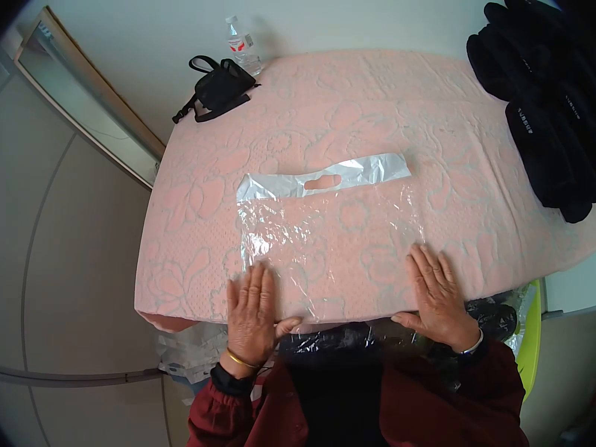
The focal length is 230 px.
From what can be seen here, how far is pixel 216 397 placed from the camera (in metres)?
0.262

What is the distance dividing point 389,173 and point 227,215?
0.307 metres

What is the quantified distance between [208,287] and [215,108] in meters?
0.485

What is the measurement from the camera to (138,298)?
38.7 centimetres

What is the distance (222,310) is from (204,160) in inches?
13.41

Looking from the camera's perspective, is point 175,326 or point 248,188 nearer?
point 248,188

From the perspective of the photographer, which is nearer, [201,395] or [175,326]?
[201,395]

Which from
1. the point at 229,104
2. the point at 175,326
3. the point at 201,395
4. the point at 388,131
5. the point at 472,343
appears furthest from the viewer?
the point at 229,104

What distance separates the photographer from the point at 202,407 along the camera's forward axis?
25.1 cm

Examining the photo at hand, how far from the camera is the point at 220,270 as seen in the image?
1.263 feet

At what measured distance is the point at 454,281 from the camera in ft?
0.968

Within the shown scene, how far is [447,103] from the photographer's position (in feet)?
1.475

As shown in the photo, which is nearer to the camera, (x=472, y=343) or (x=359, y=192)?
(x=472, y=343)

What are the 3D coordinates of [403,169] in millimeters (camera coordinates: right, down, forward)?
(181, -95, 358)

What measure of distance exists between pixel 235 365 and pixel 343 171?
358 mm

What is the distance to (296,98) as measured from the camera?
524 mm

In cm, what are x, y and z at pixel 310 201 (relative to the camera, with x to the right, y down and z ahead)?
(2.1, -3.8, 39.0)

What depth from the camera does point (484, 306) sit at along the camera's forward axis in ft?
1.412

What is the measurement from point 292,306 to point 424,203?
0.955 ft

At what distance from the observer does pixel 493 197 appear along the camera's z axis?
1.110 ft

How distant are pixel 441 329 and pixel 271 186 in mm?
360

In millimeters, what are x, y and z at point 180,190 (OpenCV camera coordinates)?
(-269, -79, 474)

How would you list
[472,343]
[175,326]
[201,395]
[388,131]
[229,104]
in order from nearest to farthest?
[472,343] < [201,395] < [388,131] < [175,326] < [229,104]
